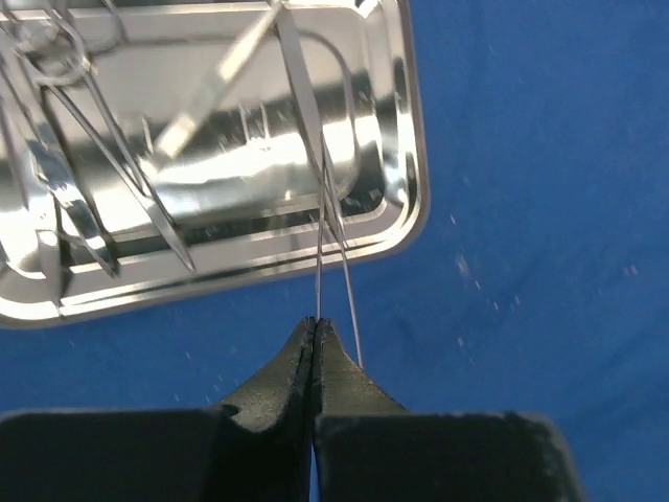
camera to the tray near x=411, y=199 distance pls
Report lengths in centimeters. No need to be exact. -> About 25 centimeters.
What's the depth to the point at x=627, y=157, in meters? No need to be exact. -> About 0.29 meters.
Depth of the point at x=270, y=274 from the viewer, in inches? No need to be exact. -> About 9 inches.
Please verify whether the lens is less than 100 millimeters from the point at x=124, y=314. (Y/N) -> N.
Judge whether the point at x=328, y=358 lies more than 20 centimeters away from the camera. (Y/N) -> N.
